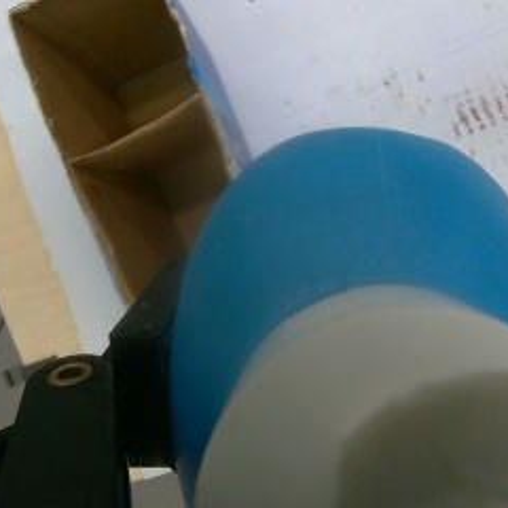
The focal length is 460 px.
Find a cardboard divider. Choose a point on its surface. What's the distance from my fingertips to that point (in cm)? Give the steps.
Where the fingertips would meet: pixel (327, 285), depth ≈ 11.4 cm
Cardboard divider: pixel (102, 47), depth ≈ 36.7 cm
Forward = object depth - fingertip depth = 36.7 - 11.4 = 25.3 cm
Right of the fingertips ≈ -15.9 cm
Down from the fingertips ≈ -17.4 cm
Distance = √(forward² + right² + down²) = √(25.3² + (-15.9)² + (-17.4)²) = 34.6 cm
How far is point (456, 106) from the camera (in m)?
0.426
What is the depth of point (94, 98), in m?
0.375
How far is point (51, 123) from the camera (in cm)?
28.8
